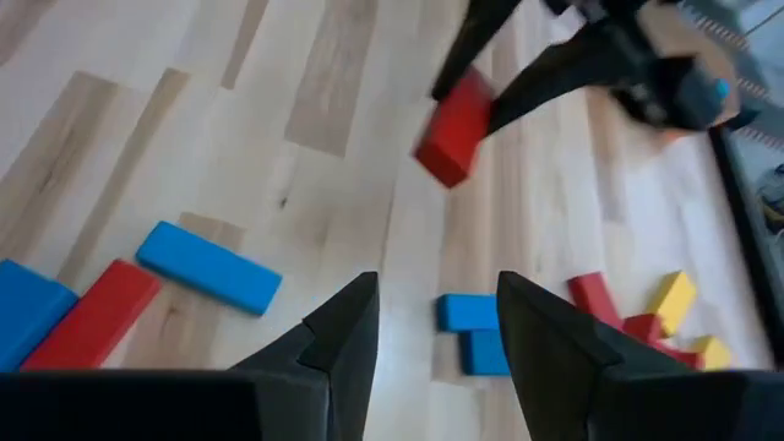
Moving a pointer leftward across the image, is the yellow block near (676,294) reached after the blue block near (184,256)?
no
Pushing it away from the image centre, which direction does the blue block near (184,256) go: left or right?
left
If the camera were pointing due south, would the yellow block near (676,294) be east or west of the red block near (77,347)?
west
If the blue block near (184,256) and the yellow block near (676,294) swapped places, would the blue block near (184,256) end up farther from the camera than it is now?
yes
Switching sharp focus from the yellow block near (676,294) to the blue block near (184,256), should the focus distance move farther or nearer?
nearer
